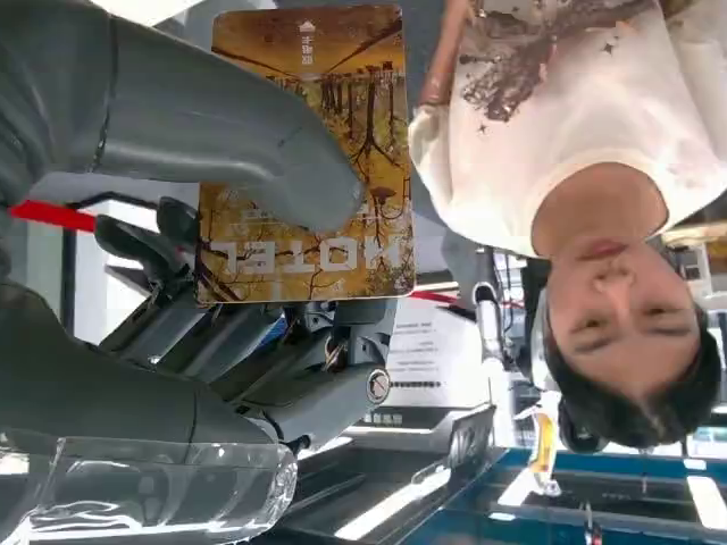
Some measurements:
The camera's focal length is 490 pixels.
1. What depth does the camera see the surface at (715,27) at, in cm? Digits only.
62.9
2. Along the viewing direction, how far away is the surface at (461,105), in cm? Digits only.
70.1
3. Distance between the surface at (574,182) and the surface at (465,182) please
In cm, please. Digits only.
14.6
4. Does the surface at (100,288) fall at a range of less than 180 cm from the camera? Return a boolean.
false
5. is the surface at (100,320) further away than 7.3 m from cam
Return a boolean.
false
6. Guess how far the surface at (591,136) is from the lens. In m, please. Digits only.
0.626
